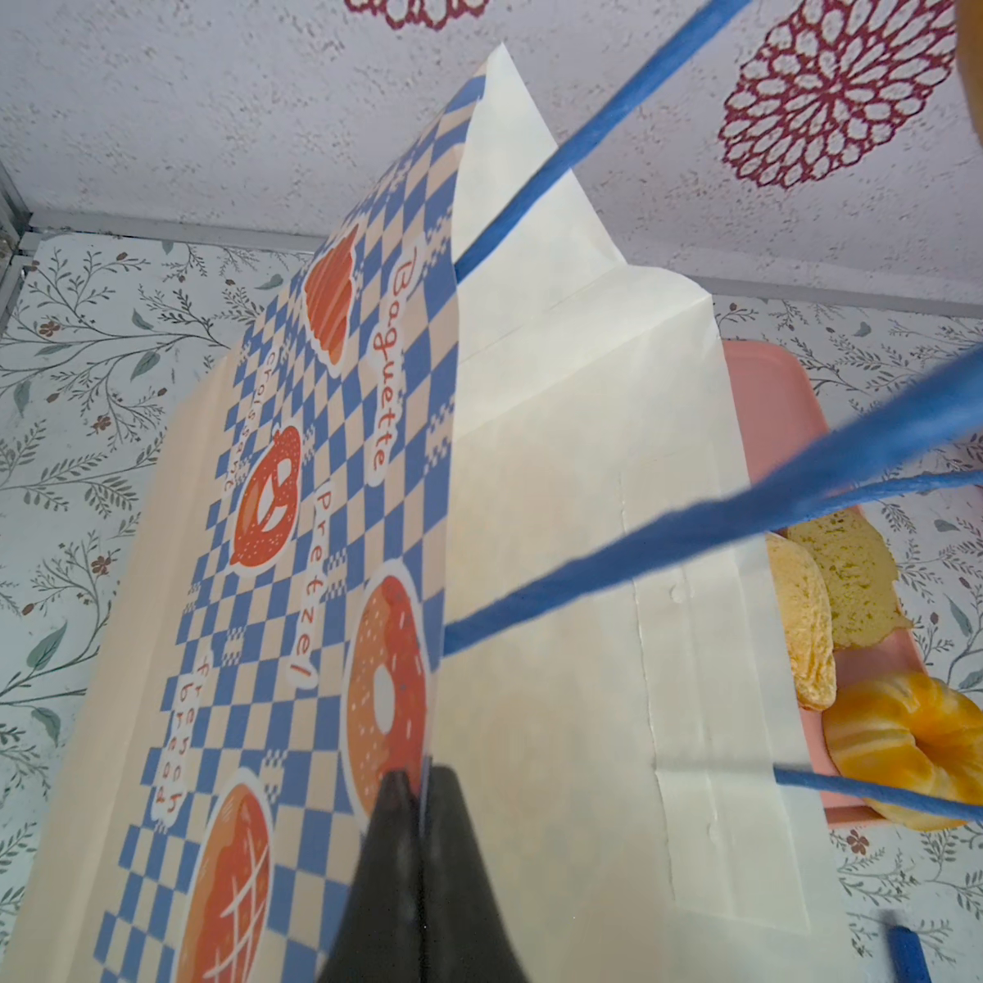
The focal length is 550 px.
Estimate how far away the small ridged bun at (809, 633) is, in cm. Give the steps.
Real size ≈ 11.0 cm
Edges: (791, 542), (825, 708)
Apparent size = sqrt((825 - 791)^2 + (708 - 542)^2) = 169 px
Depth = focal length * real size / apparent size = 550 * 11.0 / 169 = 35.8 cm
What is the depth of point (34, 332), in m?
0.474
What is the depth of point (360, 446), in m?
0.137
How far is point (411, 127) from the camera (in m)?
0.486
